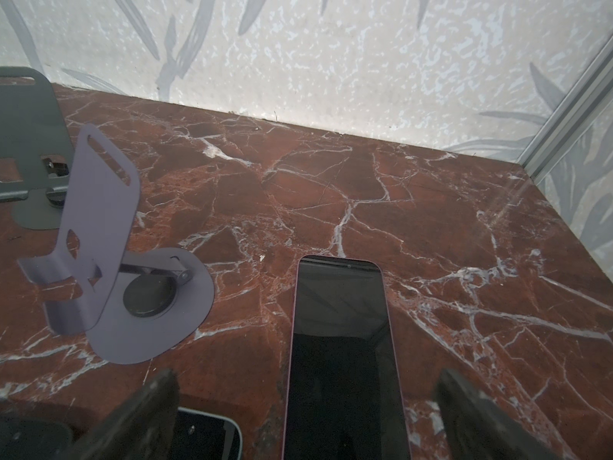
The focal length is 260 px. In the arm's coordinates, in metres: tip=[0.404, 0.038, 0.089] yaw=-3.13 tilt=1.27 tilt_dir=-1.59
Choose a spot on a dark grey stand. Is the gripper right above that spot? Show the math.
Dark grey stand: pixel (4, 131)
Spot straight below the gripper: (292, 427)
Error right in the picture ≈ -0.210 m
Error up in the picture ≈ 0.138 m
Picture right, in the arm's axes = (cos(yaw), sin(yaw)) = (cos(-3.13), sin(-3.13)) = (-1.000, -0.012)
Picture up, in the arm's axes = (-sin(yaw), cos(yaw)) = (0.012, -1.000)
Move = error right * picture right + error up * picture up = -0.210 * (-1.000, -0.012) + 0.138 * (0.012, -1.000) = (0.212, -0.135) m
New position = tip + move = (0.404, 0.038) + (0.212, -0.135) = (0.616, -0.097) m
Distance to move = sqrt(0.212^2 + (-0.135)^2) = 0.251 m
Lined up (within 0.02 m)? 0.251 >= 0.02, so no
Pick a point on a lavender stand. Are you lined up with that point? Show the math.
Lavender stand: pixel (101, 238)
Spot straight below the gripper: (292, 427)
Error right in the picture ≈ -0.100 m
Error up in the picture ≈ 0.054 m
Picture right, in the arm's axes = (cos(yaw), sin(yaw)) = (cos(-3.13), sin(-3.13)) = (-1.000, -0.012)
Picture up, in the arm's axes = (-sin(yaw), cos(yaw)) = (0.012, -1.000)
Move = error right * picture right + error up * picture up = -0.100 * (-1.000, -0.012) + 0.054 * (0.012, -1.000) = (0.101, -0.053) m
New position = tip + move = (0.404, 0.038) + (0.101, -0.053) = (0.505, -0.015) m
Distance to move = sqrt(0.101^2 + (-0.053)^2) = 0.114 m
Lined up (within 0.02 m)? 0.114 >= 0.02, so no
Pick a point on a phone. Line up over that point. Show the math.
Phone: pixel (340, 319)
Spot straight below the gripper: (292, 427)
Error right in the picture ≈ 0.032 m
Error up in the picture ≈ 0.062 m
Picture right, in the arm's axes = (cos(yaw), sin(yaw)) = (cos(-3.13), sin(-3.13)) = (-1.000, -0.012)
Picture up, in the arm's axes = (-sin(yaw), cos(yaw)) = (0.012, -1.000)
Move = error right * picture right + error up * picture up = 0.032 * (-1.000, -0.012) + 0.062 * (0.012, -1.000) = (-0.031, -0.062) m
New position = tip + move = (0.404, 0.038) + (-0.031, -0.062) = (0.373, -0.024) m
Distance to move = sqrt((-0.031)^2 + (-0.062)^2) = 0.069 m
Lined up before moving (within 0.02 m)? 0.069 >= 0.02, so no
